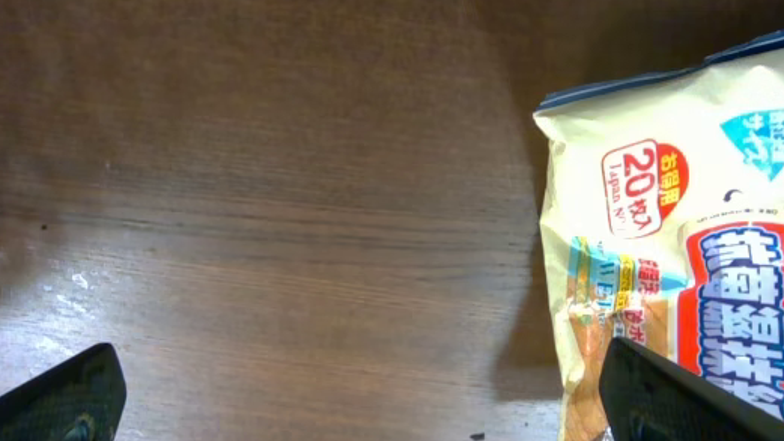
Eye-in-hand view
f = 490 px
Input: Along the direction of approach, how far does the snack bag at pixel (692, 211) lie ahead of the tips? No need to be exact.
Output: Approximately 10 cm
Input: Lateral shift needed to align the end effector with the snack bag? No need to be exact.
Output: Right 13 cm
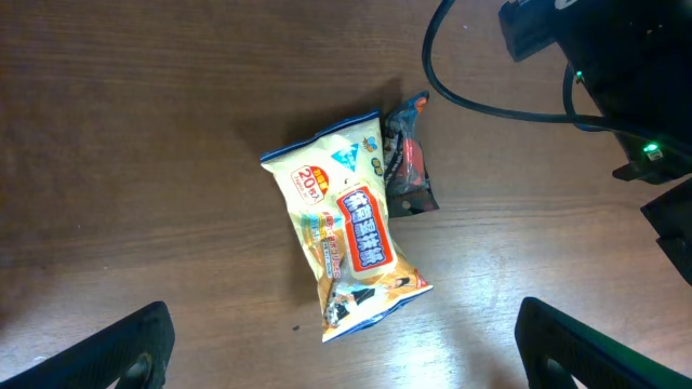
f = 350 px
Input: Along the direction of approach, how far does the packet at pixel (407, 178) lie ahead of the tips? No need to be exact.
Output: Approximately 28 cm
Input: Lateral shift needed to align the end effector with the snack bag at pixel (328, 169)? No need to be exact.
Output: Left 2 cm
